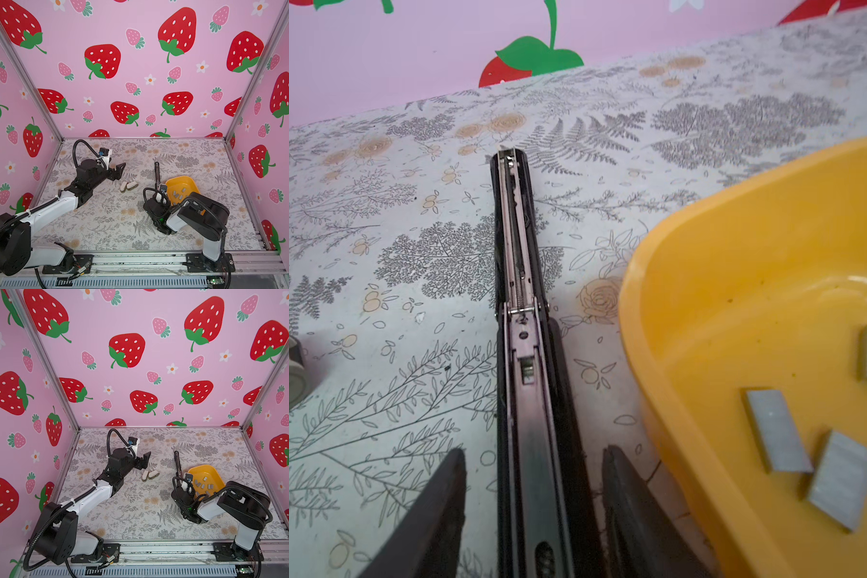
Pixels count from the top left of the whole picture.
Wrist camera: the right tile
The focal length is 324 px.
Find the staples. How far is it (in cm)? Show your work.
Position in the image: (779, 430)
Edges: (758, 439), (795, 424)
Apparent size = √((795 − 758)² + (439 − 424)²) = 40 px
True size ≈ 1.4 cm
Distance from the camera = focal length × true size / apparent size = 324 × 1.4 / 40 = 11.3 cm
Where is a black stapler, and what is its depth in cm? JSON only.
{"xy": [529, 375], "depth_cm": 13.0}
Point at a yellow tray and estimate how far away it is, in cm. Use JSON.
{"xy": [703, 240], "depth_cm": 11.8}
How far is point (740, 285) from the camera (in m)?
0.143
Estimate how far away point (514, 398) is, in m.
0.125
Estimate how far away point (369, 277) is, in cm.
21.8
